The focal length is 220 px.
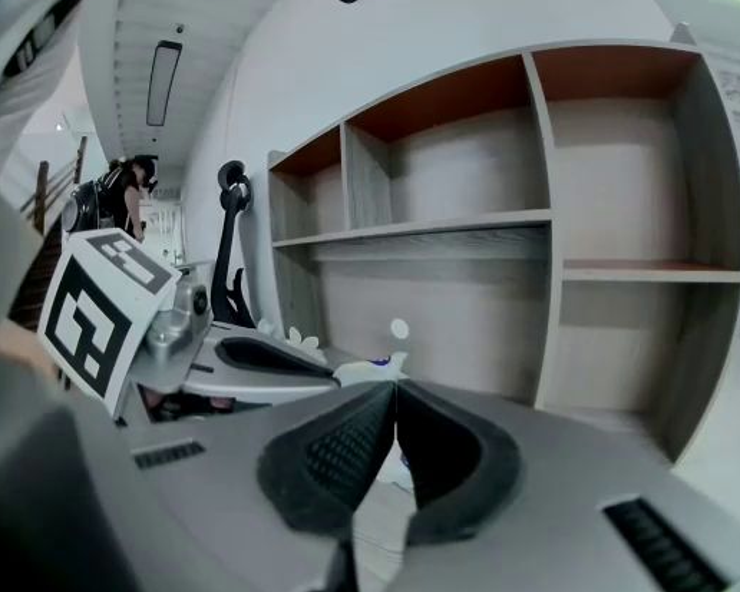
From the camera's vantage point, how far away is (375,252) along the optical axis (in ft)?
1.60

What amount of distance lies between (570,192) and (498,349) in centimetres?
29.5

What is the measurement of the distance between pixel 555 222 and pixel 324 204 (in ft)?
1.81

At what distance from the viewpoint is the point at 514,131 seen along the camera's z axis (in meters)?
0.26

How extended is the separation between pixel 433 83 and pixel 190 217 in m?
3.62

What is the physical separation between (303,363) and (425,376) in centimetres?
38.8

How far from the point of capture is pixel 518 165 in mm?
268

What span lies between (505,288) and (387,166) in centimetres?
34.5

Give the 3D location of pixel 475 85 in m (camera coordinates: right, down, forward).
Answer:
(0.145, -0.298, 0.204)

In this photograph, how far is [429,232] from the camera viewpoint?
14.72 inches

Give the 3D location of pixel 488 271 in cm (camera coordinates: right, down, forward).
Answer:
(20.6, -4.0, 34.4)

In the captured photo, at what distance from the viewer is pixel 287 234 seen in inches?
23.23

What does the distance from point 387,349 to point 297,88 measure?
949mm

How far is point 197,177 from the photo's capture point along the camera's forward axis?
1977 millimetres

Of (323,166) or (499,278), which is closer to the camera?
(499,278)

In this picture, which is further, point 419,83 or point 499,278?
point 499,278

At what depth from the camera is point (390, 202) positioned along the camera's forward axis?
44.0 cm

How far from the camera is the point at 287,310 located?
0.64 meters

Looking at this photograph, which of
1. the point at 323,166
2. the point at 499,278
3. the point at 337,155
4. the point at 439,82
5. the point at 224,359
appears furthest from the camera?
the point at 323,166

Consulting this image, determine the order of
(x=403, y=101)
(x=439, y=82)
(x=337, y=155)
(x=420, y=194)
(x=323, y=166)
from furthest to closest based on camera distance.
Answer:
(x=323, y=166)
(x=337, y=155)
(x=420, y=194)
(x=403, y=101)
(x=439, y=82)

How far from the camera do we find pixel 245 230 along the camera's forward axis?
1.02 m

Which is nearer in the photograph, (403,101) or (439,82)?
(439,82)

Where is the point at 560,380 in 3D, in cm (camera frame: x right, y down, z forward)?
(33.5, 16.2, 29.9)
